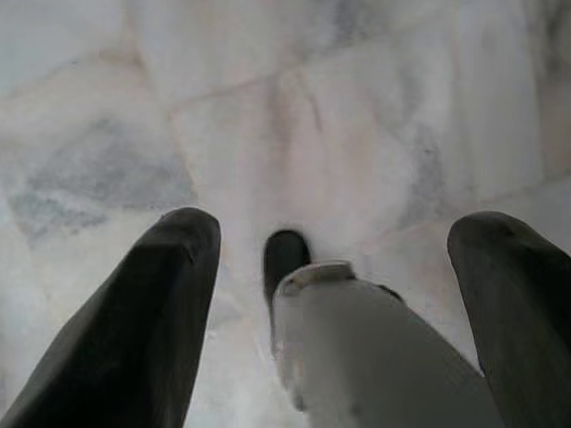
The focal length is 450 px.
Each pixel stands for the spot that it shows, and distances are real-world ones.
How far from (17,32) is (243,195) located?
396mm

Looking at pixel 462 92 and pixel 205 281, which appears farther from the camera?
pixel 462 92

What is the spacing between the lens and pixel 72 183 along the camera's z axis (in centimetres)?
64.8

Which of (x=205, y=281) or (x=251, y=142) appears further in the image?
(x=251, y=142)

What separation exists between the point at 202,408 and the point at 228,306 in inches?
6.11

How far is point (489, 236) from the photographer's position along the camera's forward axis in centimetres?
8.3

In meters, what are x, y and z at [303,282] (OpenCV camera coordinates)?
(0.014, 0.053, 0.344)

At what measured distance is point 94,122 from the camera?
2.114ft

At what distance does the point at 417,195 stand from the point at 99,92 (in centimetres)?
48.7

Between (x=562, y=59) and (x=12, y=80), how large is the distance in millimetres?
814

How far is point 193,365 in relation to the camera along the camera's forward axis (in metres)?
0.081

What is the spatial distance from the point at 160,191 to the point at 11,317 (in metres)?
0.276

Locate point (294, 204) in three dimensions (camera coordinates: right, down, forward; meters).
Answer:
(0.014, -0.015, 0.648)

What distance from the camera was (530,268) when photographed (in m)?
0.070

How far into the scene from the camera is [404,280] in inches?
25.82

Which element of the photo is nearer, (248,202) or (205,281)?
(205,281)

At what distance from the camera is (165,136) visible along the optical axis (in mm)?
645

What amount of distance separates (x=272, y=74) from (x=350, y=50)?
12.0 cm

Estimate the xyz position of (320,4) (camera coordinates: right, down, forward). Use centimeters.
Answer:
(5.2, -30.8, 64.0)

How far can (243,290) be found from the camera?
0.651 m

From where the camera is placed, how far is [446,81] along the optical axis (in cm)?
64.5
